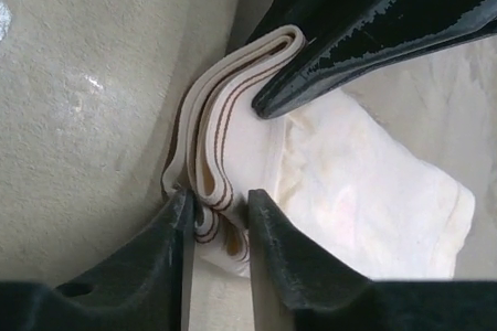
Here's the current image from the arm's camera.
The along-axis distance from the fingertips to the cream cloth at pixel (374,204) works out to 4.1 cm.
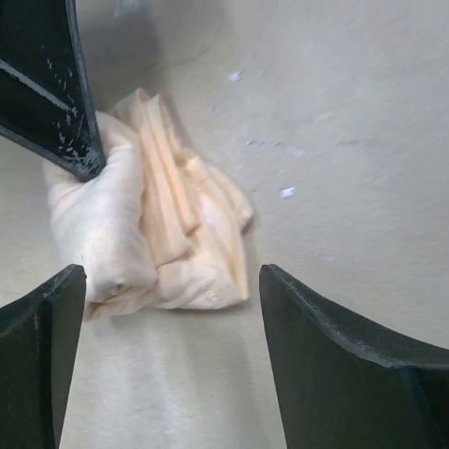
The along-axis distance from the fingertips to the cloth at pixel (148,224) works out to 4.3 cm.
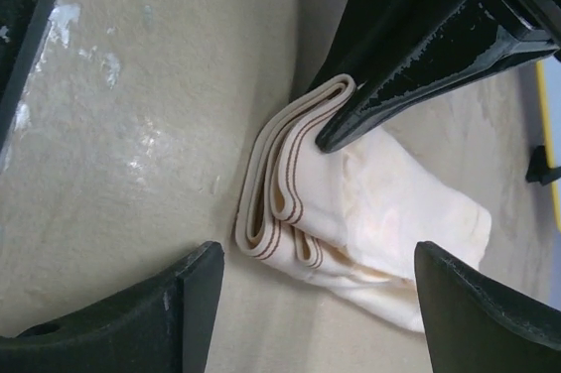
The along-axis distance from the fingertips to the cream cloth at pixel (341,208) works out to 3.4 cm.
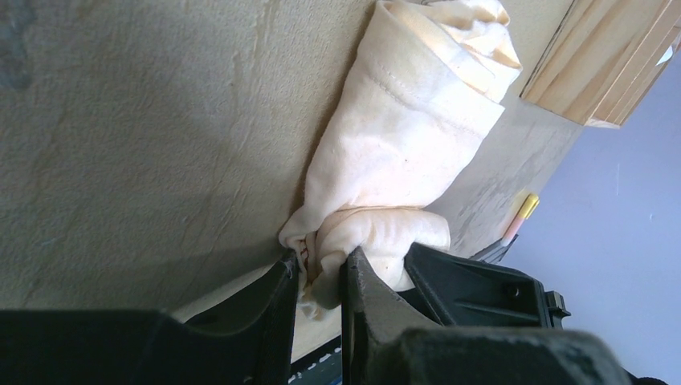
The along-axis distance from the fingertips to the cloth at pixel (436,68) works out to 2.8 cm.
